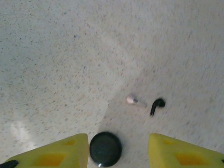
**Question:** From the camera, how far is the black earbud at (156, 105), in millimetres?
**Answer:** 277 mm

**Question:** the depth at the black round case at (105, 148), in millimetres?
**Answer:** 251 mm

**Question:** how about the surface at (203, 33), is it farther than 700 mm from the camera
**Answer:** no

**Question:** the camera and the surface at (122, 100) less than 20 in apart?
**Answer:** yes

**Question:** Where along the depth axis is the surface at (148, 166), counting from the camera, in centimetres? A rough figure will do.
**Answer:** 26 cm

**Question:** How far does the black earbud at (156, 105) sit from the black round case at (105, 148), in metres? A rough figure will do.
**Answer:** 0.10 m

